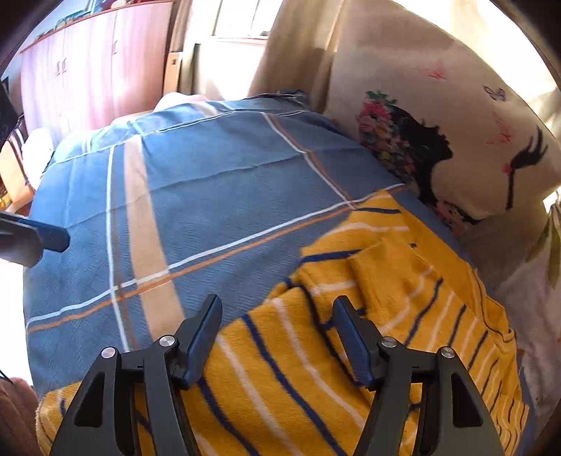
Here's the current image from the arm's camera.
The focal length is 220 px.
### Give a pixel on the yellow striped sweater, and its distance along the optical axis in mm. Answer in JSON.
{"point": [313, 376], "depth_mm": 104}

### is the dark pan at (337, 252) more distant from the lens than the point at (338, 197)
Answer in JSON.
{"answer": null}

